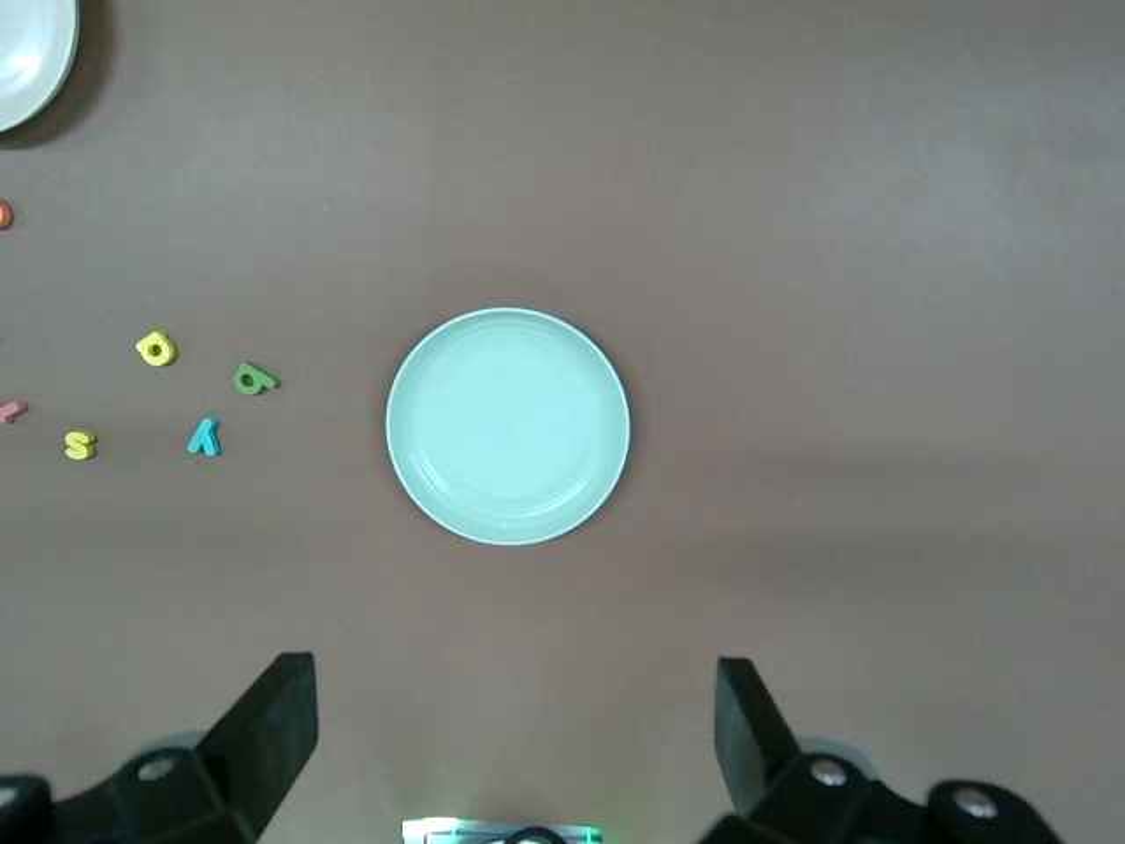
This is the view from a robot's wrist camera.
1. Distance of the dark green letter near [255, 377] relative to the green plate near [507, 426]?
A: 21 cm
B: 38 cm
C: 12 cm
A
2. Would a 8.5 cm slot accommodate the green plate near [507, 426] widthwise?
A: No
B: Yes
A
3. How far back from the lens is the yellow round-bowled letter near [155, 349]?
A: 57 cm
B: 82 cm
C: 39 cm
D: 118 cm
A
